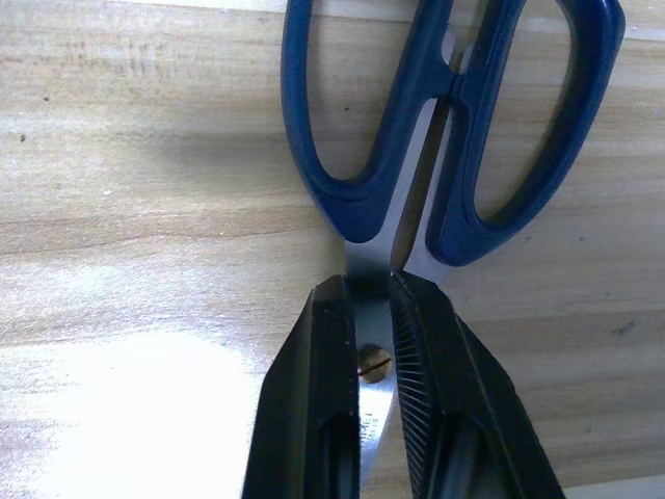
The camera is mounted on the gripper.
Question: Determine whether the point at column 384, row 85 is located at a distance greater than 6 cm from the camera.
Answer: Yes

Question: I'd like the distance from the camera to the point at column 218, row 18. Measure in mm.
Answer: 96 mm

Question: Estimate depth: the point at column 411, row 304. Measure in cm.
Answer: 8.1 cm

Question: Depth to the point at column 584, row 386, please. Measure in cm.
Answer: 13.3 cm

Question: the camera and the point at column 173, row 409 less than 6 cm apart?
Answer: No

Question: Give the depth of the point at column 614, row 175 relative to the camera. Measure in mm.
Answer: 121 mm

